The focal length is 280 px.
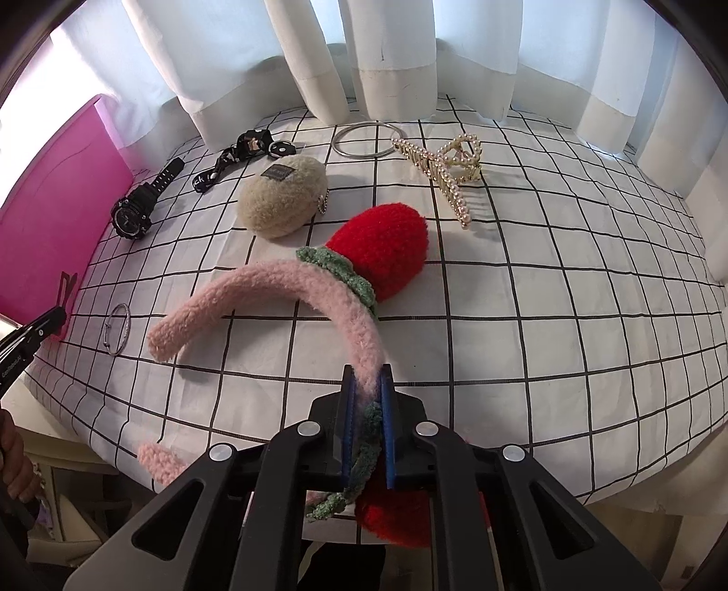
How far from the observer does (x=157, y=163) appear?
307 mm

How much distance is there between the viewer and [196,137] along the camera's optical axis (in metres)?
0.337

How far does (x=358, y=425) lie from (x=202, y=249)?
0.652 ft

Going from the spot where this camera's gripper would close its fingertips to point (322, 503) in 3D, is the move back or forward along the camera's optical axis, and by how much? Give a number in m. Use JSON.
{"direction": "back", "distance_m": 0.035}

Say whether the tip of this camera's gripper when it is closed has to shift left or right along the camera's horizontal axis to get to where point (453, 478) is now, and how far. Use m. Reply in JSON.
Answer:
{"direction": "right", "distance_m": 0.021}

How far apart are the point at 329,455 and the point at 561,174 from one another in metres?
0.304

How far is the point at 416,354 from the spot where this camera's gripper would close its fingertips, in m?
0.039

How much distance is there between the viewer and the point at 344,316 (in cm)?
13.4

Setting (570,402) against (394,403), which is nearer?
(394,403)

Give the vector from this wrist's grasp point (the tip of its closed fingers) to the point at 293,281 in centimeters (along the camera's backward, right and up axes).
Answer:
(-1.9, -4.0, 5.2)

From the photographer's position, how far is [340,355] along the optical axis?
0.160 m

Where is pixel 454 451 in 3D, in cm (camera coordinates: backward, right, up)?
(-6.9, 2.5, -4.0)

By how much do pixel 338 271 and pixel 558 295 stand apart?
0.146 meters

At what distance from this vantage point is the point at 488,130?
244 millimetres

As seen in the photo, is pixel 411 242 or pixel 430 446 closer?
pixel 430 446

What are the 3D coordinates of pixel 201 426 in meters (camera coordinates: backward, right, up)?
(-0.146, -0.105, -0.075)

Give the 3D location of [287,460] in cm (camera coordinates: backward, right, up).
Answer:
(-6.5, -2.1, -4.0)

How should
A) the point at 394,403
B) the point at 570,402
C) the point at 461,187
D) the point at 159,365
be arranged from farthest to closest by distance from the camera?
the point at 461,187
the point at 159,365
the point at 570,402
the point at 394,403

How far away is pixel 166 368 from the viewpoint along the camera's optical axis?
6.54 inches

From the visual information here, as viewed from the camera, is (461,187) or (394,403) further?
(461,187)

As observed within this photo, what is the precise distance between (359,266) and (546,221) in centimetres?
16.1

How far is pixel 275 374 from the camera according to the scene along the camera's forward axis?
15.9cm

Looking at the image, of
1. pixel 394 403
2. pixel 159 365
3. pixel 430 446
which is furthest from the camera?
pixel 159 365

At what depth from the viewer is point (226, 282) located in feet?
0.508

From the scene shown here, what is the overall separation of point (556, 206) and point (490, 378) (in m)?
0.165

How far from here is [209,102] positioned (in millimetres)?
224

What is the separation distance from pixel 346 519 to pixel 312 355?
0.320 feet
